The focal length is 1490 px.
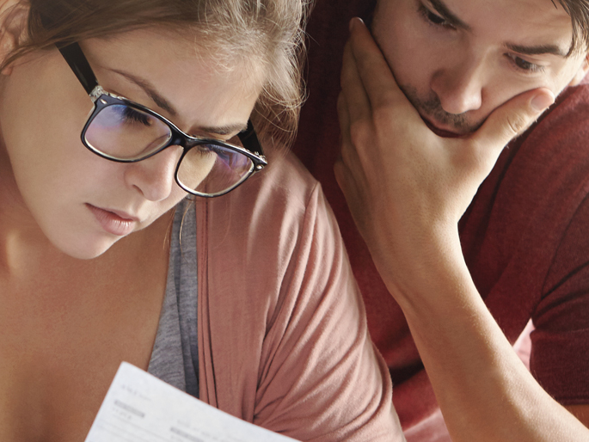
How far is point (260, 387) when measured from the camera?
3.81ft

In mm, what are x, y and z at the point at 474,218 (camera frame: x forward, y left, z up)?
(1444, -172, 2)

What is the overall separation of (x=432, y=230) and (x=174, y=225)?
0.75ft

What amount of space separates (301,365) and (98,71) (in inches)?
10.6

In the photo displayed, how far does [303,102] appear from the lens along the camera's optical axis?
1.38 m

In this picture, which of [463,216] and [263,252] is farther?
[463,216]

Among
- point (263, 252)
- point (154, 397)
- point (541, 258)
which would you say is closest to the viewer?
point (154, 397)

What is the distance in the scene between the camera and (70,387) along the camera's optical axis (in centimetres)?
118

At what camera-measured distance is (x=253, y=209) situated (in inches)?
47.2

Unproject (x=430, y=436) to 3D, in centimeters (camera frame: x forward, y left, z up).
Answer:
(155, -14, -22)

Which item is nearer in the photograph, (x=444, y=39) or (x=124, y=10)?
(x=124, y=10)

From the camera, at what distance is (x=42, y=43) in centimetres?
107

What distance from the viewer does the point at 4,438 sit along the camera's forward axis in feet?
3.80

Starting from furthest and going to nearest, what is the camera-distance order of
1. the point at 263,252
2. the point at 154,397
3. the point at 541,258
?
the point at 541,258 → the point at 263,252 → the point at 154,397

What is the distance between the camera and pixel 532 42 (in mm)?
1207

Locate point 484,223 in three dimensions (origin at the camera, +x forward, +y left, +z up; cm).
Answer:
(144, -18, 0)

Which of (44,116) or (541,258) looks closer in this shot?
(44,116)

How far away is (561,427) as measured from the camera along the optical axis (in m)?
1.23

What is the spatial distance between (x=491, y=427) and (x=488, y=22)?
326 mm

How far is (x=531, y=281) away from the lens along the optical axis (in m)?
1.40

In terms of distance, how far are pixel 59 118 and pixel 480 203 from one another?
19.6 inches

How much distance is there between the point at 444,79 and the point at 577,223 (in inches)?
7.5

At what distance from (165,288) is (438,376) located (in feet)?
0.80
